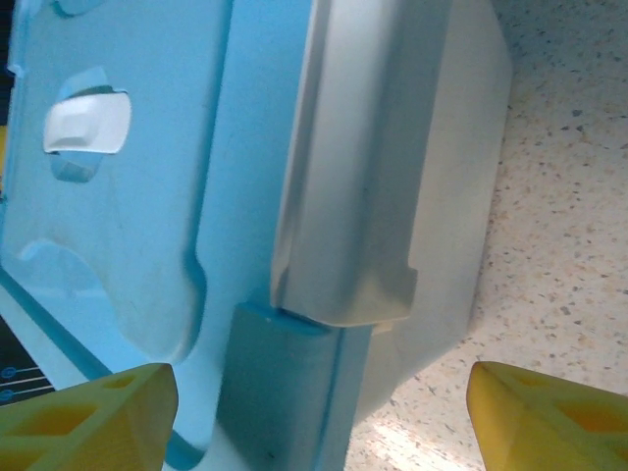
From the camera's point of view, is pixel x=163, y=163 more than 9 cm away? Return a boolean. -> True
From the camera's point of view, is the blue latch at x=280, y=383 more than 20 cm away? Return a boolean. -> False
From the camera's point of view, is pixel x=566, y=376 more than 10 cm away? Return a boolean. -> True
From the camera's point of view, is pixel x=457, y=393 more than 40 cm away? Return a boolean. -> False
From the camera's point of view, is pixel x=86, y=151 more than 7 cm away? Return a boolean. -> True
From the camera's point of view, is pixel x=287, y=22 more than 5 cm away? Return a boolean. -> True
